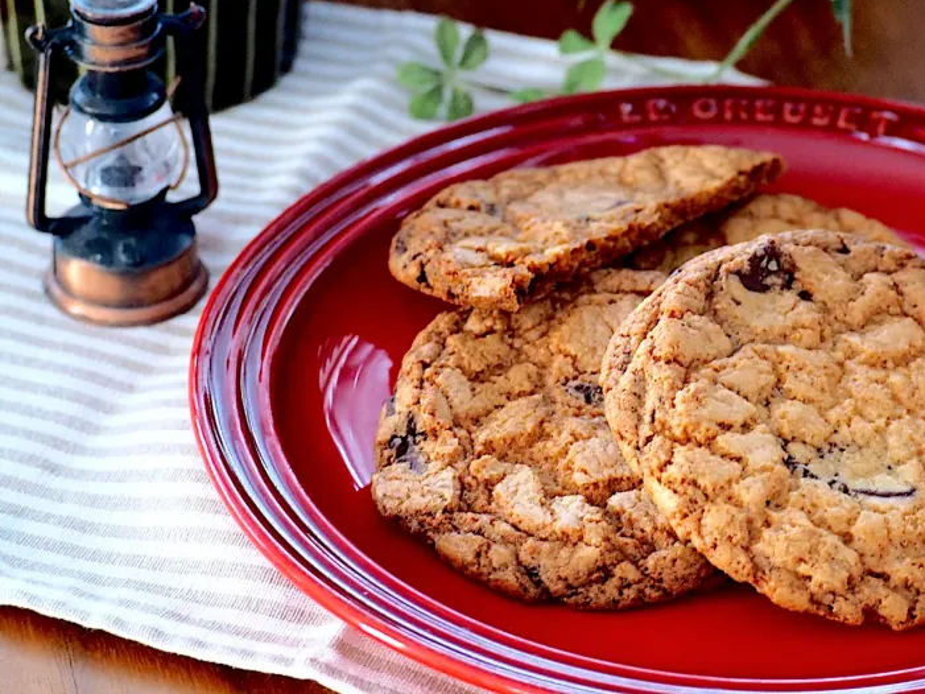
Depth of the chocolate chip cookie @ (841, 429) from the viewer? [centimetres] Maybe 46 cm.
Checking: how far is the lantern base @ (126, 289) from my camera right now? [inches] 21 in or so.
